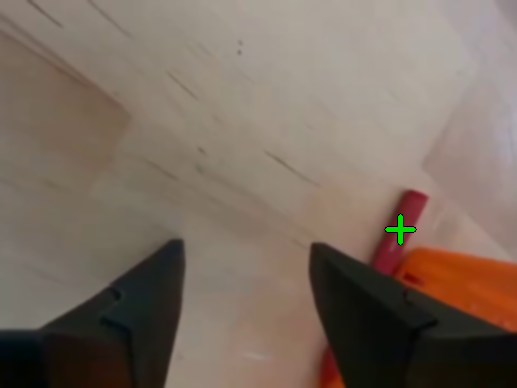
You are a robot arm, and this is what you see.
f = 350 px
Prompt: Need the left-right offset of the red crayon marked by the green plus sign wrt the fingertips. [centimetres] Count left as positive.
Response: -5.9

